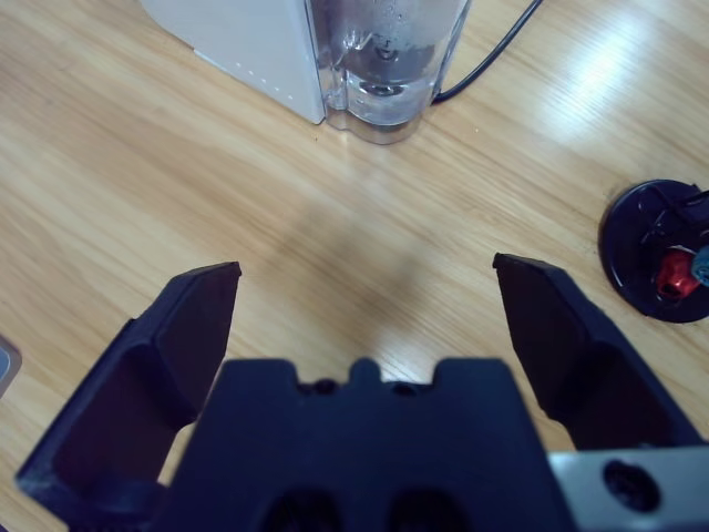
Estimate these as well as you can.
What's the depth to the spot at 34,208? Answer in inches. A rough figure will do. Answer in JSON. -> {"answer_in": 10}
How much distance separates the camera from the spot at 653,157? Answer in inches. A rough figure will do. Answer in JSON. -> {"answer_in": 10}
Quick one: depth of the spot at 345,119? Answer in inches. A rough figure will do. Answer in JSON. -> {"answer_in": 10}
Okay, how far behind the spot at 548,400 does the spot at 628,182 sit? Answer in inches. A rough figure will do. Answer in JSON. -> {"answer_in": 7}
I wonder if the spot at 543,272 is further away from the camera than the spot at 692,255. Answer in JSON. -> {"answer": false}
